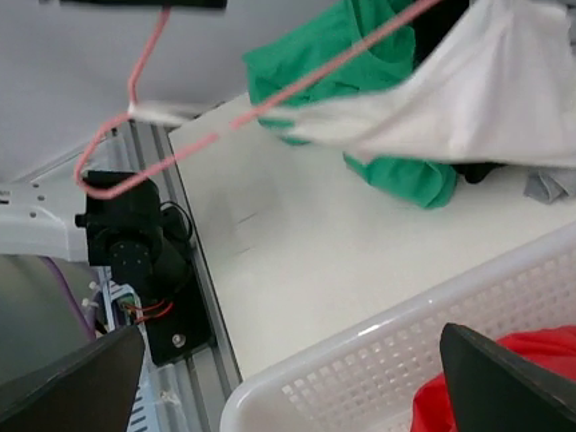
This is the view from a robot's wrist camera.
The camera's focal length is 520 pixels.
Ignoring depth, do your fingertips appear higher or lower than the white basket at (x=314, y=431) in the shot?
higher

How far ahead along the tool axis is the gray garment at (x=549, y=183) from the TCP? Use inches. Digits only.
11

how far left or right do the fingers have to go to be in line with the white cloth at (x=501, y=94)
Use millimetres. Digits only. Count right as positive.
+160

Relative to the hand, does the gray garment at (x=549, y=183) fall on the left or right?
right

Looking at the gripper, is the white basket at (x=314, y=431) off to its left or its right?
right

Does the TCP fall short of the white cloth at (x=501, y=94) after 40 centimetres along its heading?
nope

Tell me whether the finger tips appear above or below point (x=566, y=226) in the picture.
below

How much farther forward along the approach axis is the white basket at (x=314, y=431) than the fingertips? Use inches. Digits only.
4

